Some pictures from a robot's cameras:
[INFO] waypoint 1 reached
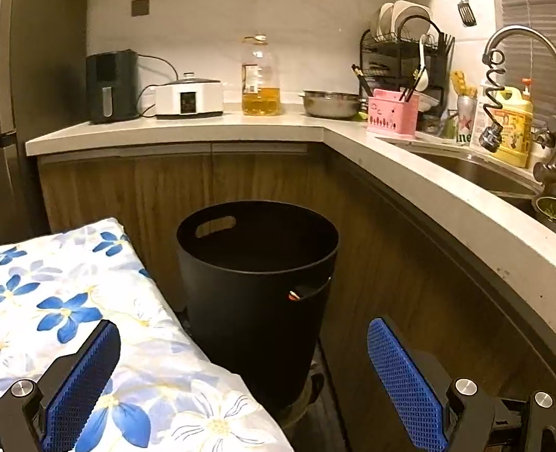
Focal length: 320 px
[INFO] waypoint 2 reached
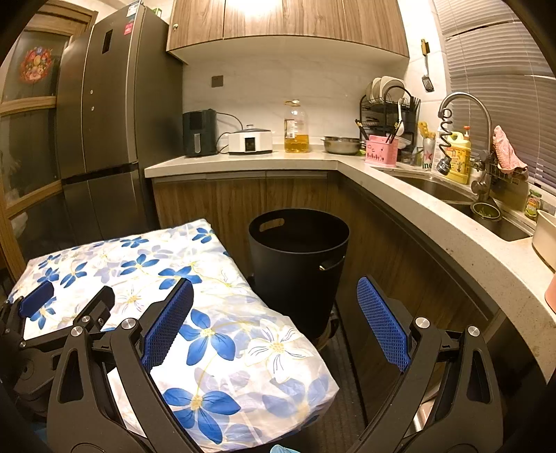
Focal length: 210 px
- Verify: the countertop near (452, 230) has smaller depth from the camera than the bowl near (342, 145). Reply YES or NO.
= YES
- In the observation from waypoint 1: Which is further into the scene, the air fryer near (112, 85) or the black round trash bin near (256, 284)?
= air fryer
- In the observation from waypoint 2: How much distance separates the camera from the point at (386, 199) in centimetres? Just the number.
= 49.0
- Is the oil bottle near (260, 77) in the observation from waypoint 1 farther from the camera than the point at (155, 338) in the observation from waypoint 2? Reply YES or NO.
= YES
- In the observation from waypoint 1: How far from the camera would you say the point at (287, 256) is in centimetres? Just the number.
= 55.1
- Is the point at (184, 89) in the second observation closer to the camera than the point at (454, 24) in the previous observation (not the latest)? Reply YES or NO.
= NO
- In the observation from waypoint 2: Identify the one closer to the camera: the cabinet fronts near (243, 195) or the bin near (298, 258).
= bin
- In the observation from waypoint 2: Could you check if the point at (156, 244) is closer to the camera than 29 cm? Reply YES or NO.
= NO
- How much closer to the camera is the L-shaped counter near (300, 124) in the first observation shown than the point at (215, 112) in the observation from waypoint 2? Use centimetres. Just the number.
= 26.3
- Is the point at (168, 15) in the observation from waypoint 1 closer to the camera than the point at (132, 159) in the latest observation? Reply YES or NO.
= NO
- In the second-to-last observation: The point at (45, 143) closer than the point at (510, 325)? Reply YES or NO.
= NO
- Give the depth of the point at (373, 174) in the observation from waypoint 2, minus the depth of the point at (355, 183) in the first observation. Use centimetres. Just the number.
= -15.0
